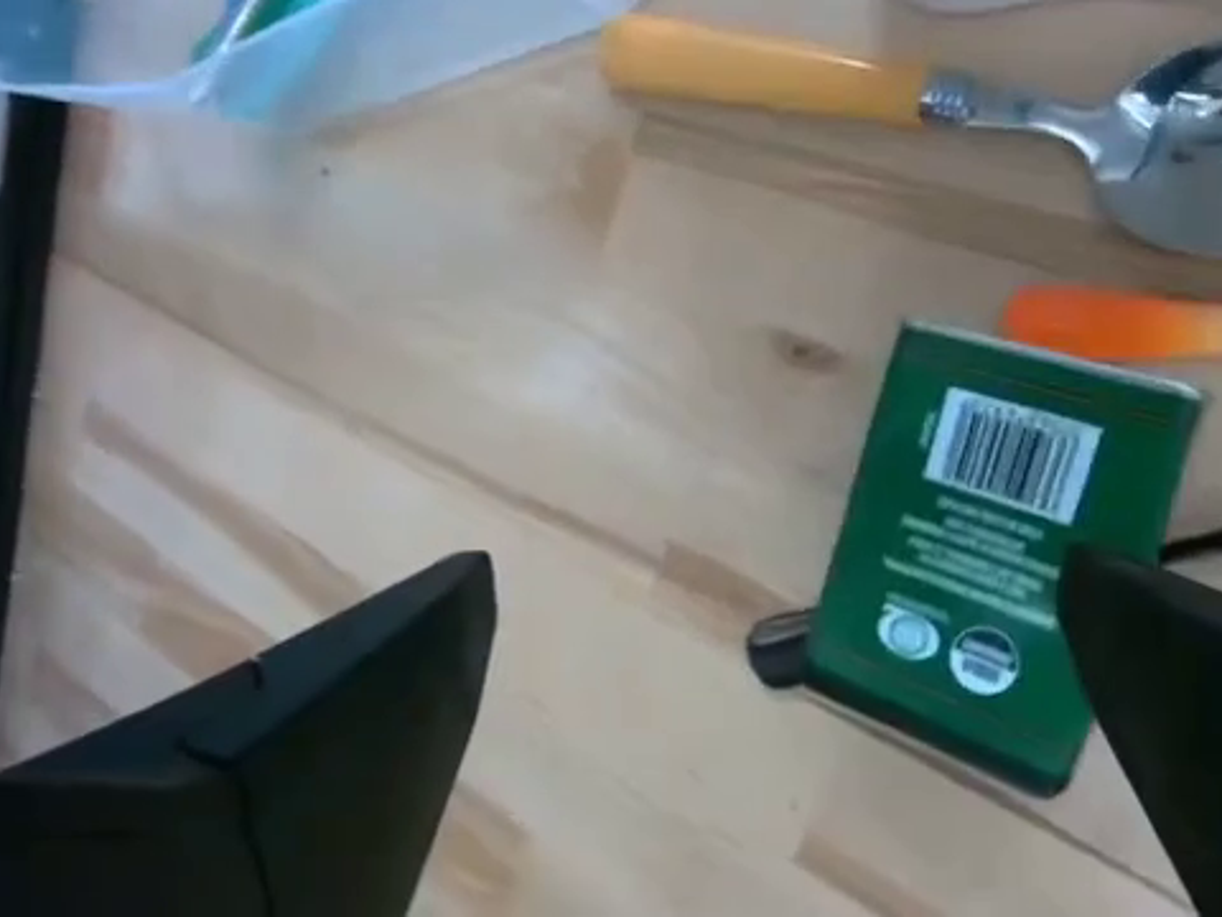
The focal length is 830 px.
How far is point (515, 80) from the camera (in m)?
0.25
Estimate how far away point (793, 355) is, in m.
0.21
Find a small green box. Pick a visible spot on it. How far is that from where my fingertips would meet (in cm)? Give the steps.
Where the fingertips would meet: at (800, 595), depth ≈ 10.9 cm
Small green box: at (1024, 447), depth ≈ 15.7 cm
Forward = object depth - fingertip depth = 15.7 - 10.9 = 4.8 cm
Right of the fingertips ≈ 4.7 cm
Down from the fingertips ≈ -2.0 cm
Total distance = √(forward² + right² + down²) = √(4.8² + 4.7² + (-2.0)²) = 7.0 cm
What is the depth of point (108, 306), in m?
0.36
